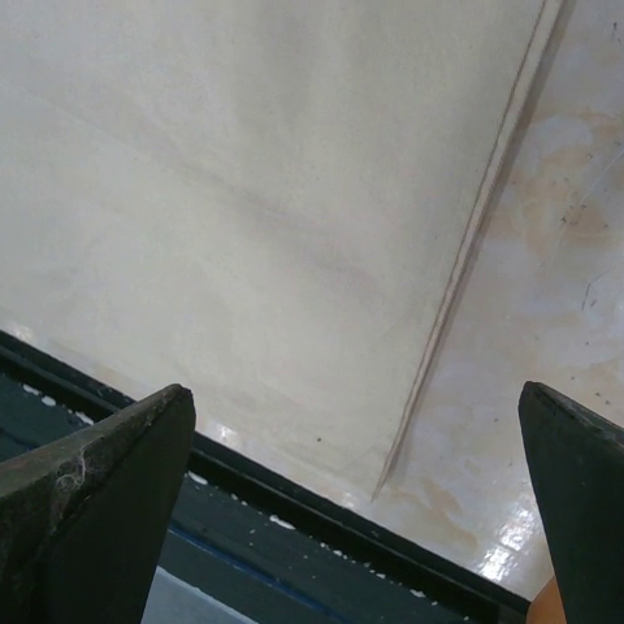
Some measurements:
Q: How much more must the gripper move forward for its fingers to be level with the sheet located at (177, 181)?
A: Roughly 14.0 centimeters.
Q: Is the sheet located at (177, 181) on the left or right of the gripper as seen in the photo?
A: Left.
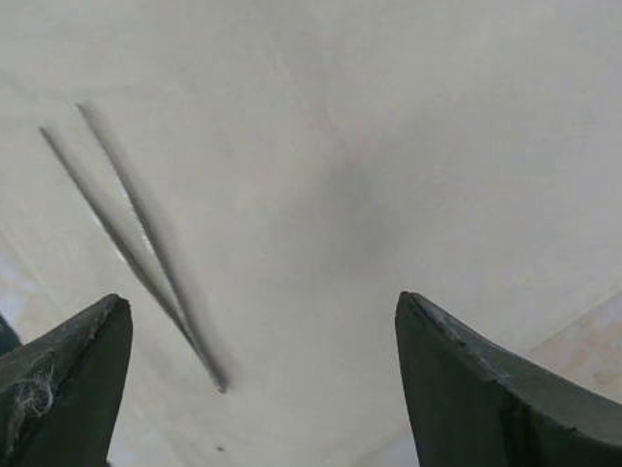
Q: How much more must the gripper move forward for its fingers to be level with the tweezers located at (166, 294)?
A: Roughly 6.7 centimeters.
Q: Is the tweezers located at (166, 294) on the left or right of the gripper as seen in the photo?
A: Left.
